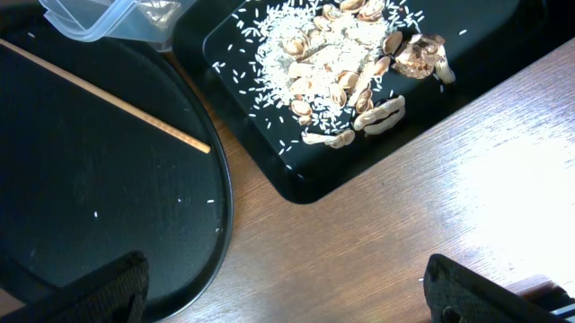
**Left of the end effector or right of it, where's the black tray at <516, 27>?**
Right

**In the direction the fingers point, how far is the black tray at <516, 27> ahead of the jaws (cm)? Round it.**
19cm

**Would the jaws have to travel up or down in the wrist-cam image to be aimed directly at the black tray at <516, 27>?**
Up

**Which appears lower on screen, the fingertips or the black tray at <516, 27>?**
The fingertips

